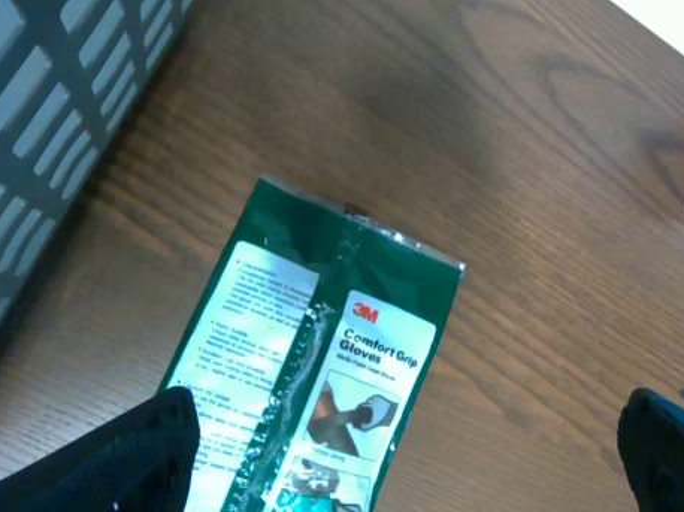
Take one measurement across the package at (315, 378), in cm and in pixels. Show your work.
True size ~ 13.5 cm
Endpoints: (186, 327), (408, 416)
Size in the image = sqrt((408 - 186)**2 + (416 - 327)**2) = 239 px
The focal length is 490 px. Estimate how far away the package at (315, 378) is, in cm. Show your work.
Distance from the camera = focal length * true size / size in the image = 490 * 13.5 / 239 = 27.7 cm
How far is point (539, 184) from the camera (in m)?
0.354
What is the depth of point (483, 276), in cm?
32.5
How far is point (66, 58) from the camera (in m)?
0.146
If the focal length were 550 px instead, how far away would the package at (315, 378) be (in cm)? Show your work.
Distance from the camera = focal length * true size / size in the image = 550 * 13.5 / 239 = 31.1 cm
